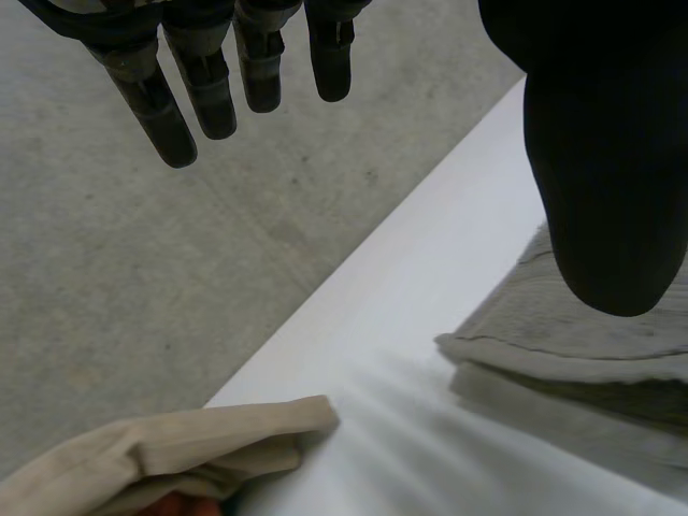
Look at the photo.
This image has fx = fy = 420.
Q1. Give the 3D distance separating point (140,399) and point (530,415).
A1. approx. 53.2 centimetres

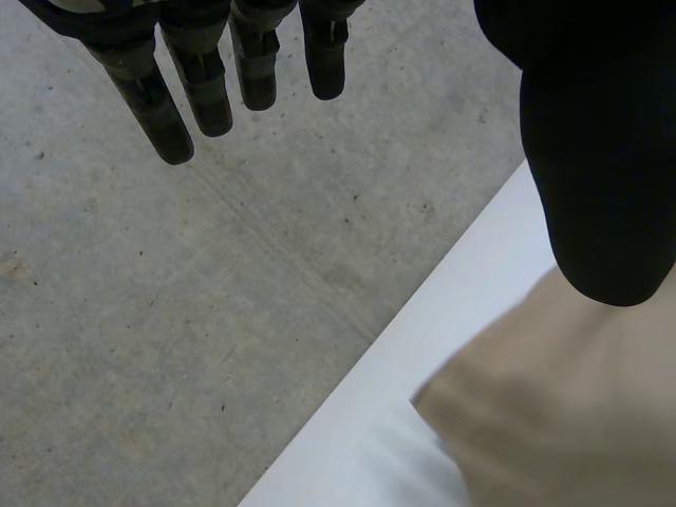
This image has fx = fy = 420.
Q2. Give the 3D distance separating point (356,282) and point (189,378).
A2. approx. 26.4 centimetres

